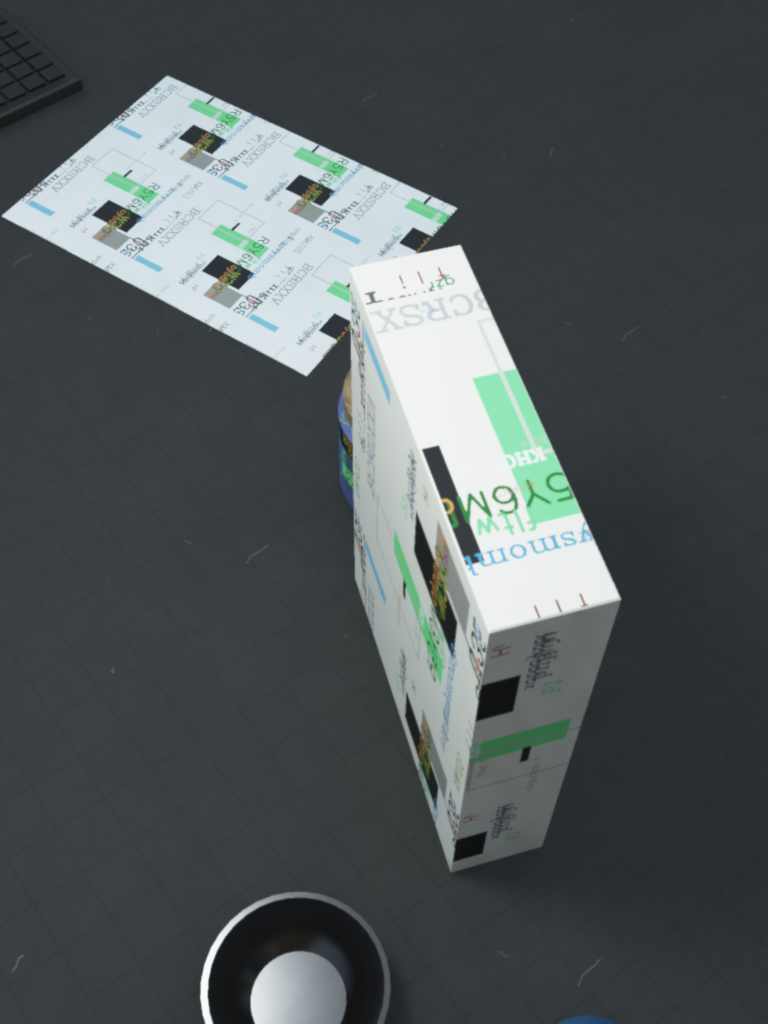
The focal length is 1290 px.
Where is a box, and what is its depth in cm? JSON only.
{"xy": [469, 556], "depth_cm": 52.1}
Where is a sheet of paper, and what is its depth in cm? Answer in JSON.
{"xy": [230, 219], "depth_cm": 103.1}
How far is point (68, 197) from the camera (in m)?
1.04
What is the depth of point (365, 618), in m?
0.83
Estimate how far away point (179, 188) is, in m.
1.05
